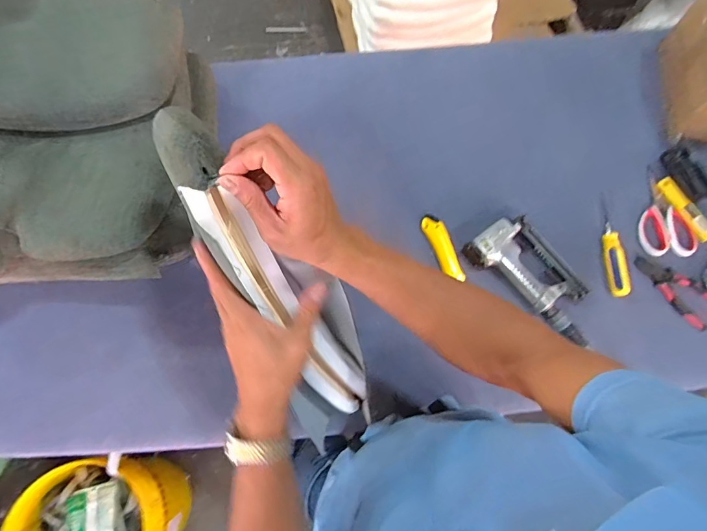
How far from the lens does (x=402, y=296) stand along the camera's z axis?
39.5 cm

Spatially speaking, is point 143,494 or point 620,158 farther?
point 143,494

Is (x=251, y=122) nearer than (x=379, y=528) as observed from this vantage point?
No

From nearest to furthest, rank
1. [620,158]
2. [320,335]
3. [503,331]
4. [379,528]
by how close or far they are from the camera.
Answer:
1. [379,528]
2. [503,331]
3. [320,335]
4. [620,158]

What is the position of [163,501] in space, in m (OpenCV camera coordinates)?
(-0.484, 0.602, 1.060)

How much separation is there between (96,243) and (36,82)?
0.256 meters

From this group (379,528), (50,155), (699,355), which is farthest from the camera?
(699,355)

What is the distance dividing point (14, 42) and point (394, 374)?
2.486 feet

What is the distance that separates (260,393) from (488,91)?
0.743m

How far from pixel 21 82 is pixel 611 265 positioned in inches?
38.61

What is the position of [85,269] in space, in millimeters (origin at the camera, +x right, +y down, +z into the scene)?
(-405, 5, 628)

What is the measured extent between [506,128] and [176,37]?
618 millimetres

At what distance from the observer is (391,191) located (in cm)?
86.5

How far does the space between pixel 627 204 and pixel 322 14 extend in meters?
1.739

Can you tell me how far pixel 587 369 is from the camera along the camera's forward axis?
0.352m

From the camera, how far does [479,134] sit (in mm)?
847

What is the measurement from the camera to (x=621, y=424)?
0.279 metres

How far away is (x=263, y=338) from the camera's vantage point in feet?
1.236

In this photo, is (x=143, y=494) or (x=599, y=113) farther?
(x=143, y=494)

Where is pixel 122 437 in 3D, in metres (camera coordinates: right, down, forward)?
(-0.389, 0.290, 0.700)

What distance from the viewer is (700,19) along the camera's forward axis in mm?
780

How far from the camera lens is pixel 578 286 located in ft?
2.371

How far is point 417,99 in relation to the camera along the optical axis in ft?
2.830
